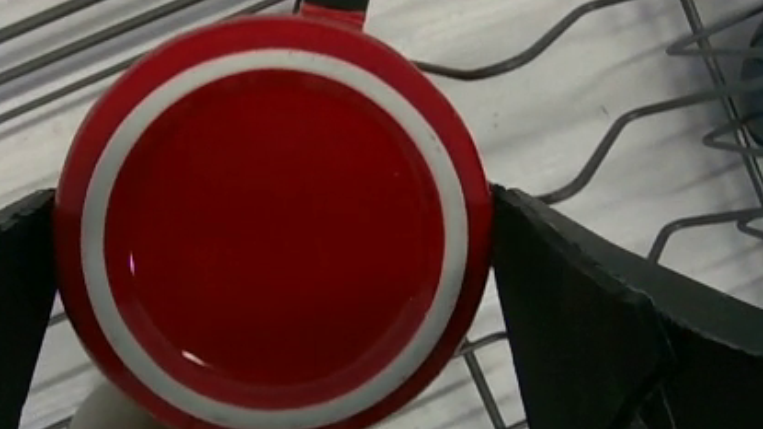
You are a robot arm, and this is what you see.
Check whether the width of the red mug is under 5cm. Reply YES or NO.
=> NO
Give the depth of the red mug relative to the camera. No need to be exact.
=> 14cm
